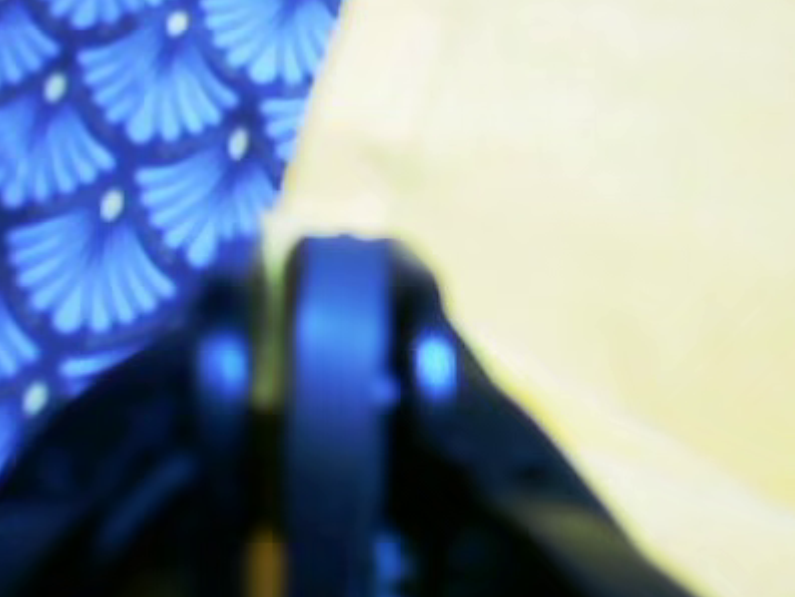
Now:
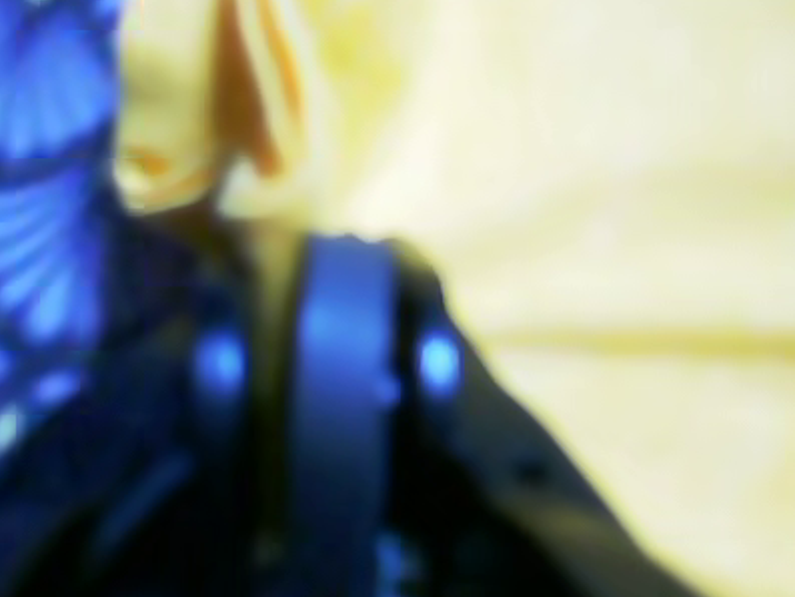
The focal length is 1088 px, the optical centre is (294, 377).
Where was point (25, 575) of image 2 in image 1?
on the gripper
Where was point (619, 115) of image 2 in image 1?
out of view
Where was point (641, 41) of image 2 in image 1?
out of view
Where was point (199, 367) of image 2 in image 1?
on the gripper
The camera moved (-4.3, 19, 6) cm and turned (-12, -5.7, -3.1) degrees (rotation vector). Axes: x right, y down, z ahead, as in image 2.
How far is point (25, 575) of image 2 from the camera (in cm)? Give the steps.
Match in image 1: it moves with the camera, so can't triangulate
Depth ≈ 7.4 cm
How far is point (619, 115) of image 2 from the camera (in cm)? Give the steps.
Match in image 1: out of view, so can't triangulate
Depth ≈ 12.8 cm
